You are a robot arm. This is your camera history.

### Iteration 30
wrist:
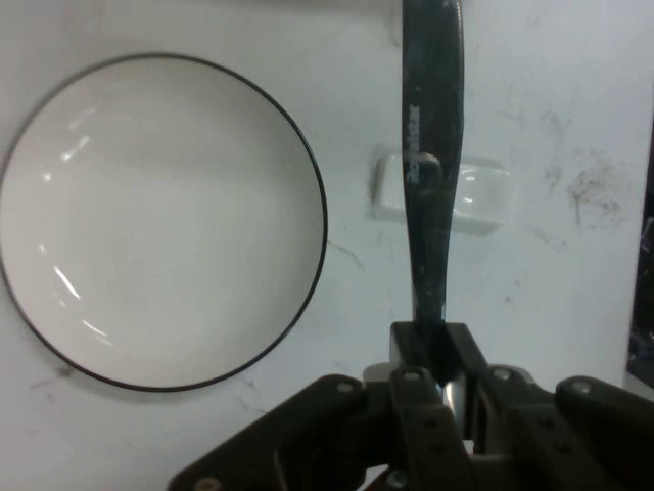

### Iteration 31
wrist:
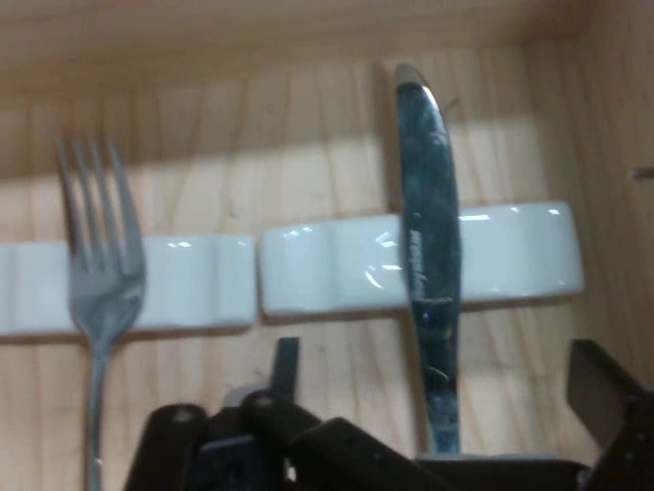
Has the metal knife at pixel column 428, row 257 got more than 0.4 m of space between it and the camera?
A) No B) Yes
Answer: A) No
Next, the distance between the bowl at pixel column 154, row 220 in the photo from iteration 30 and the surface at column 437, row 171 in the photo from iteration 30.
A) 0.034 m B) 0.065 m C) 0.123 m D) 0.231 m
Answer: D) 0.231 m
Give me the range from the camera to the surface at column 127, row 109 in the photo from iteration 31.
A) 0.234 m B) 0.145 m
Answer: A) 0.234 m
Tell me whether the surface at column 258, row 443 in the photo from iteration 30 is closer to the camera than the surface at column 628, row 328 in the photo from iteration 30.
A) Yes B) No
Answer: A) Yes
